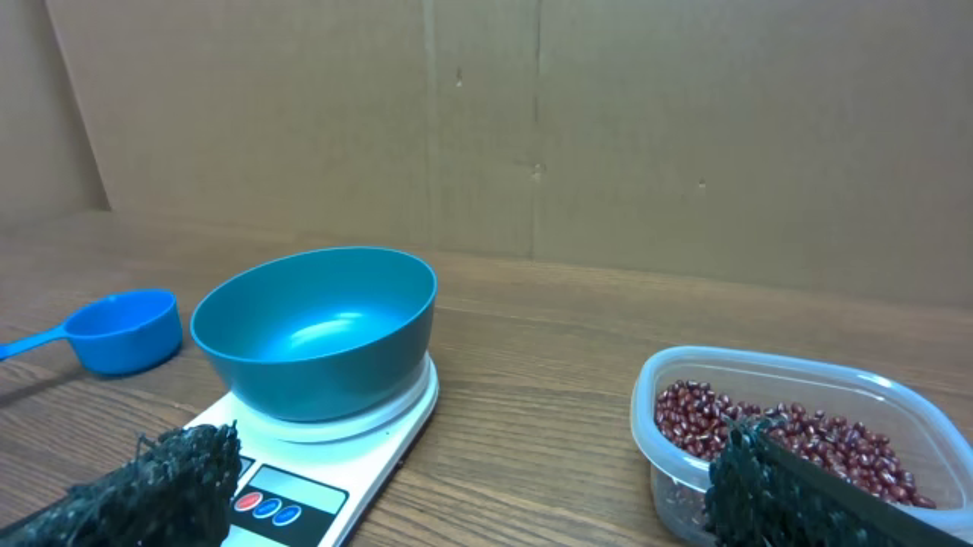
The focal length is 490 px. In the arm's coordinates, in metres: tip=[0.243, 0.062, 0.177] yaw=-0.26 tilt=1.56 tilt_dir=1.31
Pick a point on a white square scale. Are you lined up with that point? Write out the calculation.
White square scale: pixel (315, 471)
Going straight down, the gripper lands: below the image
Offset right in the image ≈ -0.109 m
Offset up in the image ≈ 0.152 m
Image right, in the arm's axes = (cos(yaw), sin(yaw)) = (cos(-0.26), sin(-0.26)) = (0.966, -0.257)
Image up, in the arm's axes = (-sin(yaw), cos(yaw)) = (0.257, 0.966)
Move = offset right · image right + offset up · image up = -0.109 · (0.966, -0.257) + 0.152 · (0.257, 0.966) = (-0.066, 0.175) m
New position = tip + move = (0.243, 0.062) + (-0.066, 0.175) = (0.177, 0.237) m
Length of the move = √((-0.066)² + 0.175²) = 0.187 m
Lined up (within 0.02 m)? 0.187 ≥ 0.02, so no
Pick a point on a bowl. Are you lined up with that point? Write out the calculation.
Bowl: pixel (312, 327)
Going straight down, the gripper lands: below the image
Offset right in the image ≈ -0.150 m
Offset up in the image ≈ 0.288 m
Image right, in the arm's axes = (cos(yaw), sin(yaw)) = (cos(-0.26), sin(-0.26)) = (0.966, -0.257)
Image up, in the arm's axes = (-sin(yaw), cos(yaw)) = (0.257, 0.966)
Move = offset right · image right + offset up · image up = -0.150 · (0.966, -0.257) + 0.288 · (0.257, 0.966) = (-0.071, 0.317) m
New position = tip + move = (0.243, 0.062) + (-0.071, 0.317) = (0.172, 0.379) m
Length of the move = √((-0.071)² + 0.317²) = 0.325 m
Lined up (within 0.02 m)? 0.325 ≥ 0.02, so no
